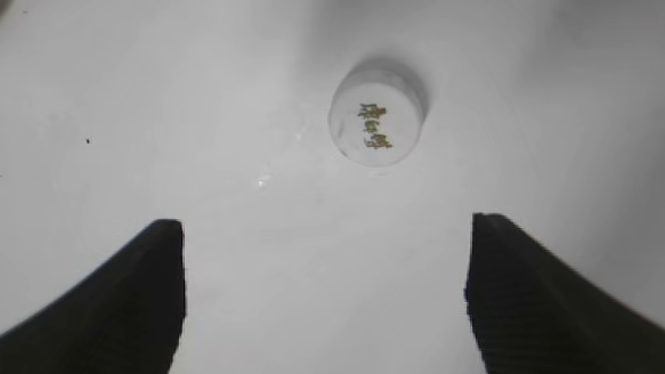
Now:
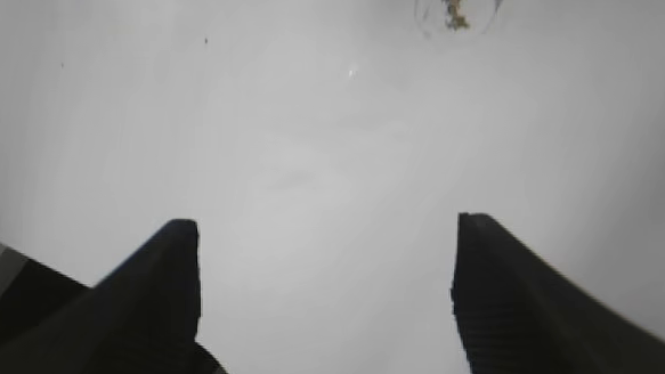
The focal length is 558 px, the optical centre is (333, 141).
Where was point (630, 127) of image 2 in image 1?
[588, 235]
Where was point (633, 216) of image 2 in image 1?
hidden
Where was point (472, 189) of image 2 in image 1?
[410, 296]
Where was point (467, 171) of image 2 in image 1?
[403, 276]
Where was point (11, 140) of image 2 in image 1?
out of view
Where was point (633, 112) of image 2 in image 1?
[592, 220]
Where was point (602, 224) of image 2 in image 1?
hidden
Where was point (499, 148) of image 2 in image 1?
[439, 253]
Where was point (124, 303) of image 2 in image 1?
on the gripper
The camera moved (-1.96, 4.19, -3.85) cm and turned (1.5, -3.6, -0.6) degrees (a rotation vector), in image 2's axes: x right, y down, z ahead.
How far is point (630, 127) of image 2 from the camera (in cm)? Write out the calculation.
Match in image 1: (588, 235)
Lens distortion: small
Corrected for the turn = (588, 235) rotated by (-1.5, 3.6, 0.6) degrees = (632, 256)
Shift in y = 256 − 127 = 129 px
Pixels from centre = 256 − 141 = 115 px
Depth = (focal length × move down − pixels from centre × move ahead) / shift = (558 × 4.19 − 115 × (-3.85)) / 129 = (2338.02 − (-442.75)) / 129 = 2780.77 / 129 = 21.6 cm
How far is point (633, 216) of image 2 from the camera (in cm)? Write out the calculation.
Match in image 1: hidden, so can't triangulate
Depth ≈ 22.8 cm
